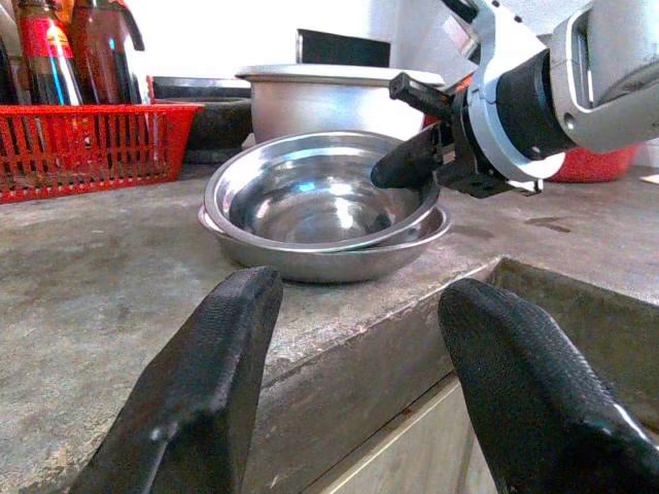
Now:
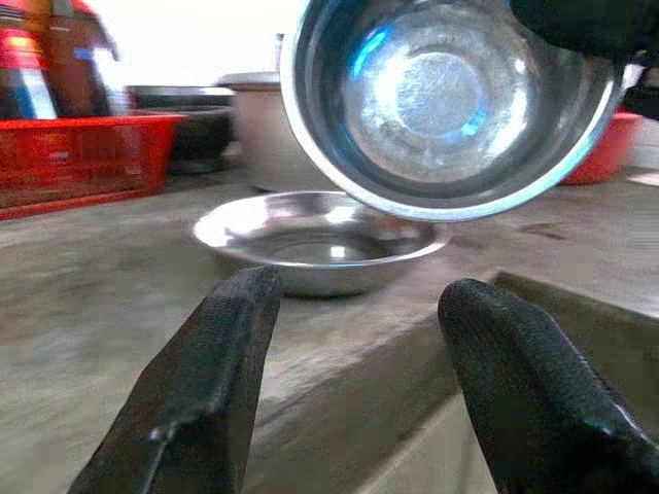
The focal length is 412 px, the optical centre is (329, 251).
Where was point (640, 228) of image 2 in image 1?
[647, 224]
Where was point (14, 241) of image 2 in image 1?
[43, 219]
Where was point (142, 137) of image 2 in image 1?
[162, 125]
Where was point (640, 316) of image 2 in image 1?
[641, 303]
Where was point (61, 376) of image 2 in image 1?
[93, 334]
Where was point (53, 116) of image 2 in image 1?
[78, 103]
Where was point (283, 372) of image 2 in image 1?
[294, 338]
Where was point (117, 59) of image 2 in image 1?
[142, 49]
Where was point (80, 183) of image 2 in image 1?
[103, 168]
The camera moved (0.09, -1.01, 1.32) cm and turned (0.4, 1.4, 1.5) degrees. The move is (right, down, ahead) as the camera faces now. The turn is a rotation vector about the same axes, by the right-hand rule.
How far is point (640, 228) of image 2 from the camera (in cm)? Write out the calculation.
In image 1: (647, 224)
Lens distortion: too large to triangulate
Depth by eye ≈ 38.1 cm
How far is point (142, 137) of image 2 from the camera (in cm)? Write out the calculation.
In image 1: (162, 125)
Lens distortion: small
With the camera's turn undone = (162, 125) rotated by (-0.4, -1.4, -1.5) degrees = (147, 131)
Shift in y = 131 − 137 = -6 px, too small to triangulate
Depth by eye ≈ 42.2 cm
